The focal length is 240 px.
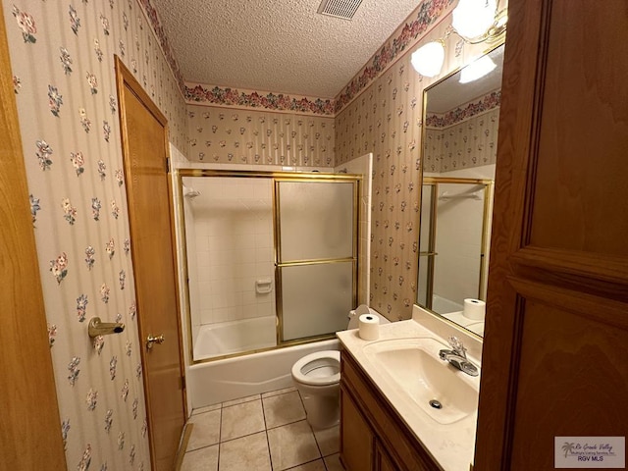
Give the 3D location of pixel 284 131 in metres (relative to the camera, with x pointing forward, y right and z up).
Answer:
(2.58, -0.32, 1.10)

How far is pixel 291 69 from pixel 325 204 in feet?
3.84

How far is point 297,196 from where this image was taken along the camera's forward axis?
2.07m

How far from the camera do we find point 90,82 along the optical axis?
2.43ft

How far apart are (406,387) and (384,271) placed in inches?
34.6

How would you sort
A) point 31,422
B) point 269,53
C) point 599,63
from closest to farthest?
point 599,63 < point 31,422 < point 269,53

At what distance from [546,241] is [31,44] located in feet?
3.55

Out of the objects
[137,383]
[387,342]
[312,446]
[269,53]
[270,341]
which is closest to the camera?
[137,383]

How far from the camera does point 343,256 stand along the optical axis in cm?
222

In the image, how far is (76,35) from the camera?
679 millimetres

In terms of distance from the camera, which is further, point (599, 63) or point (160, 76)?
point (160, 76)

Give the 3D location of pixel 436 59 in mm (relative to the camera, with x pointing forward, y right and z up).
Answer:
(1193, 599, 864)

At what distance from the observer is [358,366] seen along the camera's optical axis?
1132 millimetres

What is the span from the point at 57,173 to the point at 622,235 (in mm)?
1063

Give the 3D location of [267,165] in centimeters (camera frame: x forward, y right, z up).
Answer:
(259, -50, 75)

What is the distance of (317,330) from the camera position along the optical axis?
225 cm

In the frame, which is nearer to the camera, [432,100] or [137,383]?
[137,383]

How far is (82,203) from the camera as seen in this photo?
2.25 ft

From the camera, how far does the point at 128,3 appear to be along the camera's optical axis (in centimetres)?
104

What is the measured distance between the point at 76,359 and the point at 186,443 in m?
1.45

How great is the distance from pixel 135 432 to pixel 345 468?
44.2 inches

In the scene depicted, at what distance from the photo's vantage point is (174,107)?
1814 millimetres

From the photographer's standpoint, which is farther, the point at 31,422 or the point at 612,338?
the point at 31,422
